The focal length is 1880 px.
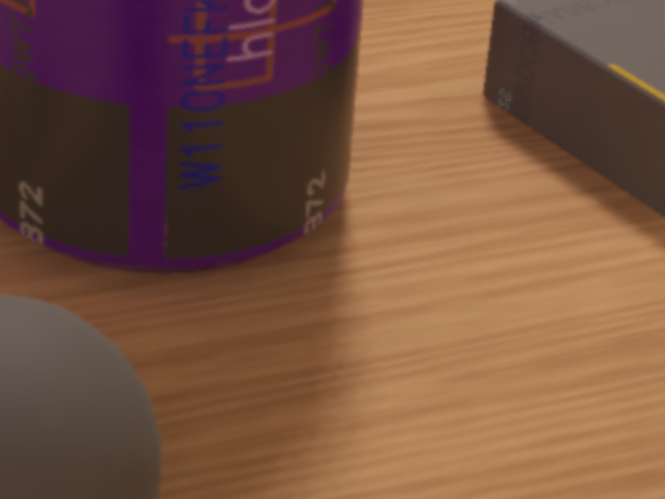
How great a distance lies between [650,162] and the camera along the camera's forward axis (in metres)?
0.446

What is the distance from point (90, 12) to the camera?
1.230ft

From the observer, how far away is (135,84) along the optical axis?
38.2cm

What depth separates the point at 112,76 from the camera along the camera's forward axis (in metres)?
0.382

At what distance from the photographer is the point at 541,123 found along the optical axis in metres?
0.474

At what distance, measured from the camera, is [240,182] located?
40.0 cm

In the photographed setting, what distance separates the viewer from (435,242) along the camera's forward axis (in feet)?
1.421

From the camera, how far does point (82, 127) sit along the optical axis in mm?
390

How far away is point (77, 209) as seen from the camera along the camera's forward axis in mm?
402
